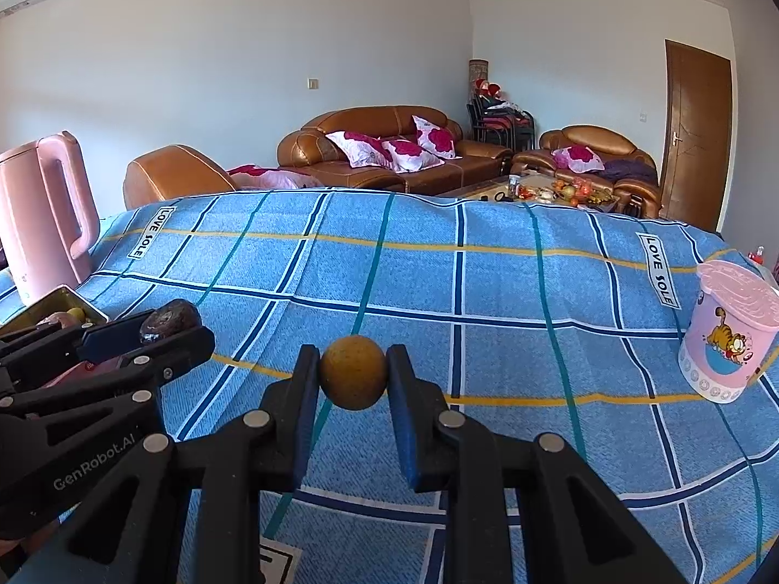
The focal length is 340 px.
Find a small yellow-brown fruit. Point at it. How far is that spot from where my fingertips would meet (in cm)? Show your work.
Where the fingertips would meet: at (352, 360), depth ≈ 12.9 cm
Small yellow-brown fruit: at (352, 368), depth ≈ 10.8 cm
Forward = object depth − fingertip depth = 10.8 − 12.9 = -2.1 cm
Right of the fingertips ≈ 0.0 cm
Down from the fingertips ≈ -0.3 cm
Total distance = √(forward² + right² + down²) = √((-2.1)² + 0.0² + (-0.3)²) = 2.1 cm
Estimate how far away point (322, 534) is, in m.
0.121
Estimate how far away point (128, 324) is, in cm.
14.9
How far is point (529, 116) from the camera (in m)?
3.248
